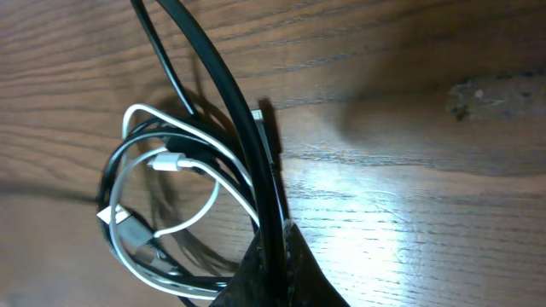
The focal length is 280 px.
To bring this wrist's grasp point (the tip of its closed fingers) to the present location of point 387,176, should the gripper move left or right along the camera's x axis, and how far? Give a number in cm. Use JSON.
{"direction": "right", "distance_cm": 5.2}

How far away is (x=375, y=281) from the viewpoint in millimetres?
143

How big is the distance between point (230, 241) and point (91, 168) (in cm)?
13.1

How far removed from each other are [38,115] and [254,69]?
8.14 inches

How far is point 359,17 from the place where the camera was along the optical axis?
10.8 centimetres

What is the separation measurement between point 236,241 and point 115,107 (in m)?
0.120

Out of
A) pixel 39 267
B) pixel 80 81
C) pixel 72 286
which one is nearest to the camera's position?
pixel 80 81

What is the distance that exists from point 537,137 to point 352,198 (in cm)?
7.1

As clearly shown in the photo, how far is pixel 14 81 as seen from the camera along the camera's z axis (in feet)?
0.739

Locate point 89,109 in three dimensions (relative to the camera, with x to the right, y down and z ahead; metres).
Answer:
(-0.130, -0.031, 0.197)

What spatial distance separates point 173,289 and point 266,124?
124 millimetres

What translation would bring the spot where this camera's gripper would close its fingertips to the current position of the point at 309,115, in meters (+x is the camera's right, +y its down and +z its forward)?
(0.018, -0.052, 0.034)

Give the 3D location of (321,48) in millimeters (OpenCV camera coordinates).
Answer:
(22, -44, 118)

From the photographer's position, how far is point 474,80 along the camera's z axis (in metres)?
0.099

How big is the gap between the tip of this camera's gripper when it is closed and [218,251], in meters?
0.103

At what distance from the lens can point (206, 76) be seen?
0.480 feet

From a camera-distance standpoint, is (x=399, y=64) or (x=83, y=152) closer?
(x=399, y=64)

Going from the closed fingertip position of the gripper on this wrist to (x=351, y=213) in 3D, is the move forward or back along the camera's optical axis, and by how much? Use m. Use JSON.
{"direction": "forward", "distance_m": 0.041}

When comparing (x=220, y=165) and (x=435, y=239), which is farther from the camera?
(x=220, y=165)

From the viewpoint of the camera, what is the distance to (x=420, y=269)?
0.428 feet

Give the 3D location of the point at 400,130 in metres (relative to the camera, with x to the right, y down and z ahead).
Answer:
(0.054, -0.009, 0.115)

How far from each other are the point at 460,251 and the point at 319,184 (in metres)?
0.067

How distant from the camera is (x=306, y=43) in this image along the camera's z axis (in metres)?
0.120

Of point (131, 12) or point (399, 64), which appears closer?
point (399, 64)

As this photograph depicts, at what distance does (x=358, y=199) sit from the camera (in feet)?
0.434

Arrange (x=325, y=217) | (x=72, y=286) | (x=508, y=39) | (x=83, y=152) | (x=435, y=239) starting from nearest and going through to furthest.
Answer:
(x=508, y=39) < (x=435, y=239) < (x=325, y=217) < (x=83, y=152) < (x=72, y=286)

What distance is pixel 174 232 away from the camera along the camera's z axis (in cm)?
20.0
